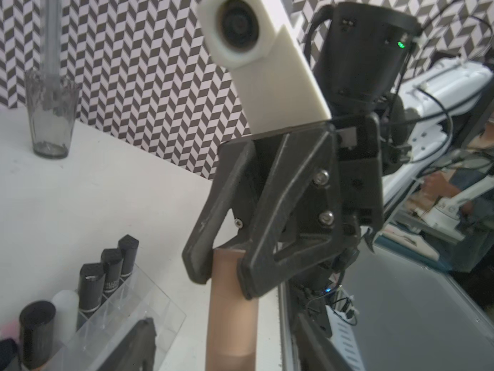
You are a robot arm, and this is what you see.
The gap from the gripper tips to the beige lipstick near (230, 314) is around 0.7cm.
